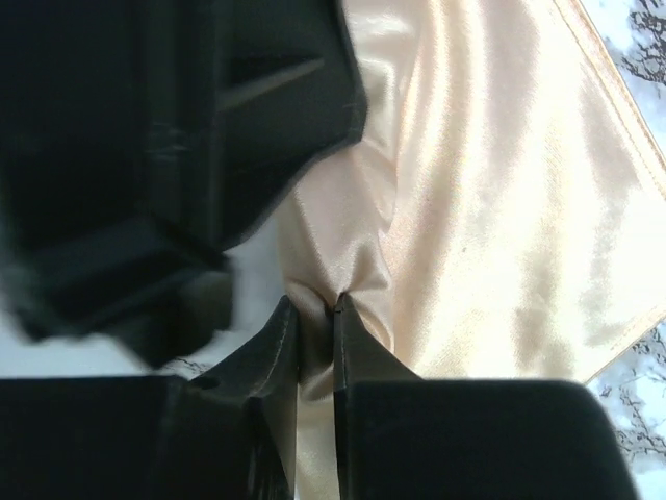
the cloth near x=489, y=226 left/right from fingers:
right by 6.6 centimetres
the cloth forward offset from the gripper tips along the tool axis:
2.7 centimetres
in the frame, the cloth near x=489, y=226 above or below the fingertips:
above
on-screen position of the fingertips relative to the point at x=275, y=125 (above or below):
below
